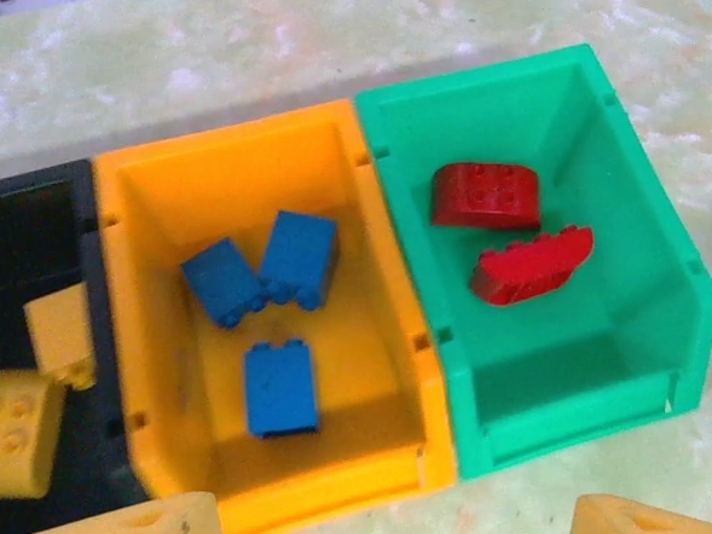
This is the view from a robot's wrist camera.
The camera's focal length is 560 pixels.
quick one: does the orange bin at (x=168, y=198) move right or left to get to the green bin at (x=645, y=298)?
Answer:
right
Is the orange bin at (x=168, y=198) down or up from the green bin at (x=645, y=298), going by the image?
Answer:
up
